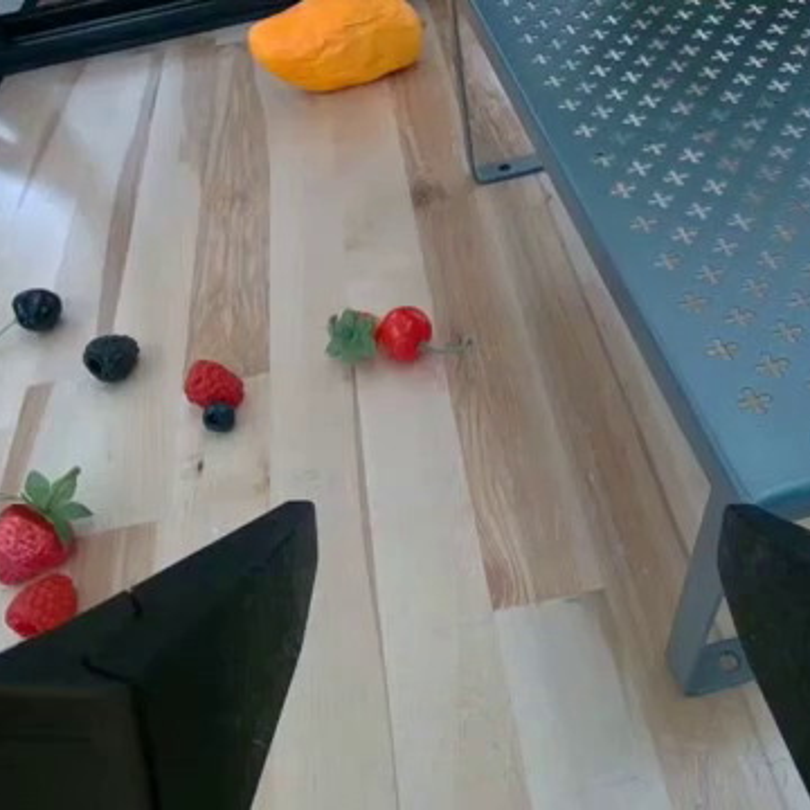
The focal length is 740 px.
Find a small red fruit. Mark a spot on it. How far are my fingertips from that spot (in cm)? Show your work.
Where the fingertips would meet: pixel (526, 533), depth: about 10.9 cm
Small red fruit: pixel (32, 536), depth: about 29.8 cm
Ahead = object depth - fingertip depth = 29.8 - 10.9 = 18.9 cm
Right of the fingertips: about -18.3 cm
Down from the fingertips: about 3.4 cm
Straight-line distance = sqrt(ahead^2 + right^2 + down^2) = sqrt(18.9^2 + (-18.3)^2 + 3.4^2) = 26.5 cm
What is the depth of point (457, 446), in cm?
32.1
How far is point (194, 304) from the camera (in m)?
0.404
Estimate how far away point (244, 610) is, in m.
0.080
